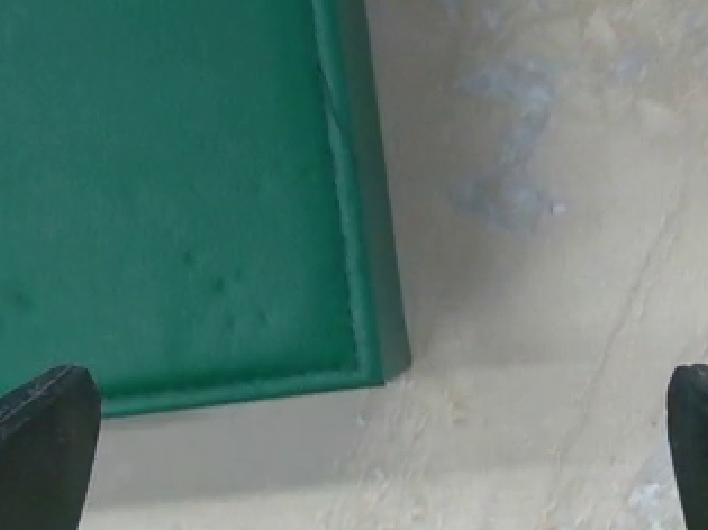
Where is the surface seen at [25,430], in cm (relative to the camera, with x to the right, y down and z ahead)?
(-4.1, 2.1, 12.3)

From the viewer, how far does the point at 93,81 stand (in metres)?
0.25

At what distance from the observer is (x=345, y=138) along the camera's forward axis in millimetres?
238

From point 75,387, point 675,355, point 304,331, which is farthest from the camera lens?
point 675,355

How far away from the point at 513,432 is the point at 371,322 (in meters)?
0.10

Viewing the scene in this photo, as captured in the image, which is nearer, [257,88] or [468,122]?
[257,88]

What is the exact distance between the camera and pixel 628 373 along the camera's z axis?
311 mm

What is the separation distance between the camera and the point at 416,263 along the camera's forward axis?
32.2 centimetres

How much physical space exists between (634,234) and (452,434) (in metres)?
0.09

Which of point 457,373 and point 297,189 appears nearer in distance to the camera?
point 297,189

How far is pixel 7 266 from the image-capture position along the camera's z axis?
0.25 m

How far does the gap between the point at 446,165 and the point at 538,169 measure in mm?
30

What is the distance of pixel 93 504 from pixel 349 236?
0.518 feet

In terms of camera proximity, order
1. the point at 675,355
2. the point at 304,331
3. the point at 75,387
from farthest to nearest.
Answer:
the point at 675,355 → the point at 304,331 → the point at 75,387

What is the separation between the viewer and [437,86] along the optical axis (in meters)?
0.32

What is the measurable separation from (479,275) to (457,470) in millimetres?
64

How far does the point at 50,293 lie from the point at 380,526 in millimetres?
137

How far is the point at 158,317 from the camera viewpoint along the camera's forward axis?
242mm

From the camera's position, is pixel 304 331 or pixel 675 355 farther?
pixel 675 355

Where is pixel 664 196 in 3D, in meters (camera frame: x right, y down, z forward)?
(0.100, -0.022, 0.312)

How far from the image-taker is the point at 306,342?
0.775 ft

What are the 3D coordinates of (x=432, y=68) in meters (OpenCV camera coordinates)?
(0.026, -0.065, 0.324)

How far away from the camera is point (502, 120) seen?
0.32 meters
